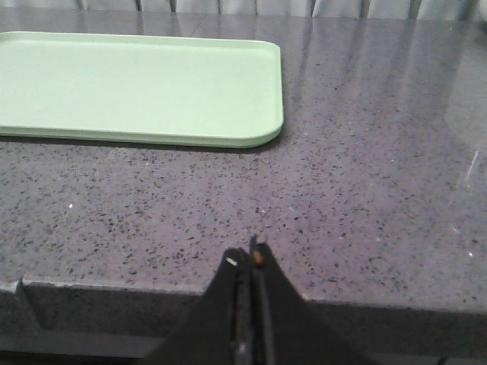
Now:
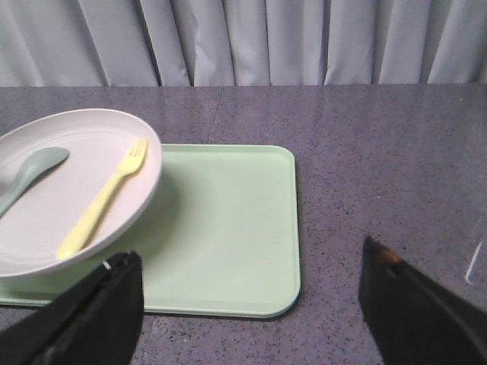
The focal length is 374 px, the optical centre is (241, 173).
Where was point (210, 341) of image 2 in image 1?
[176, 165]
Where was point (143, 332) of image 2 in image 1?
[97, 157]
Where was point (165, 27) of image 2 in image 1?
out of view
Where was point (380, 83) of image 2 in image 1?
[368, 17]
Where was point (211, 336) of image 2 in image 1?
[178, 162]
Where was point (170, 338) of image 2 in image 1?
[129, 162]
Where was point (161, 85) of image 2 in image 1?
[140, 10]
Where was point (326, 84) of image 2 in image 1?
[314, 15]
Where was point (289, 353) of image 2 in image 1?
[268, 175]
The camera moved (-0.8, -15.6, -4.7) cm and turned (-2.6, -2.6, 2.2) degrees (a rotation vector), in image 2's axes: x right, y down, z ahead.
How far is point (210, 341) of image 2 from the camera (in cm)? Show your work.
Match in image 1: (176, 165)
Lens distortion: small
Without the rotation = (176, 165) rotated by (2.6, 2.6, -2.2) degrees = (193, 150)
Disparity in y = 150 - 341 = -191 px
Pixels from centre = 150 - 173 = -23 px
Depth = (focal length * move down - pixels from centre * move ahead) / disparity = (374 * (-15.6) - (-23) * (-4.7)) / (-191) = (-5834.4 - 108.1) / (-191) = -5942.5 / (-191) = 31.1 cm
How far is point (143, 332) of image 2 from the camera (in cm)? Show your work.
Match in image 1: (97, 157)
Lens distortion: small
Without the rotation = (97, 157) rotated by (2.6, 2.6, -2.2) degrees = (115, 146)
Disparity in y = 146 - 332 = -186 px
Pixels from centre = 146 - 173 = -27 px
Depth = (focal length * move down - pixels from centre * move ahead) / disparity = (374 * (-15.6) - (-27) * (-4.7)) / (-186) = (-5834.4 - 126.9) / (-186) = -5961.3 / (-186) = 32.1 cm
